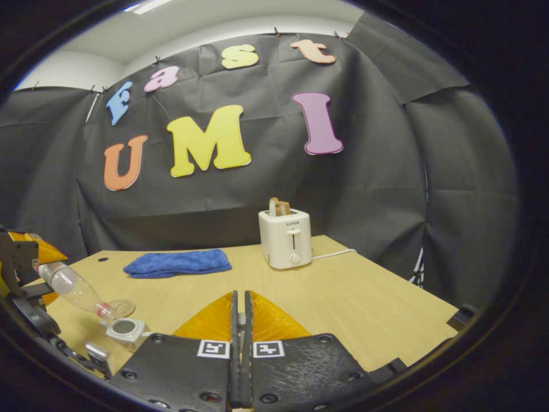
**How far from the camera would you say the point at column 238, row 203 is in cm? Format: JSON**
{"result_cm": 69.5}

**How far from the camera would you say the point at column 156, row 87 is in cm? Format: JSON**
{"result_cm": 70.8}

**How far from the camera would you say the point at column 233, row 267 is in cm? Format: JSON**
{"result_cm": 52.5}

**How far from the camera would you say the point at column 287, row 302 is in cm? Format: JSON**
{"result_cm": 32.3}

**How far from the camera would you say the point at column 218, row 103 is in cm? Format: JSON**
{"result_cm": 69.3}

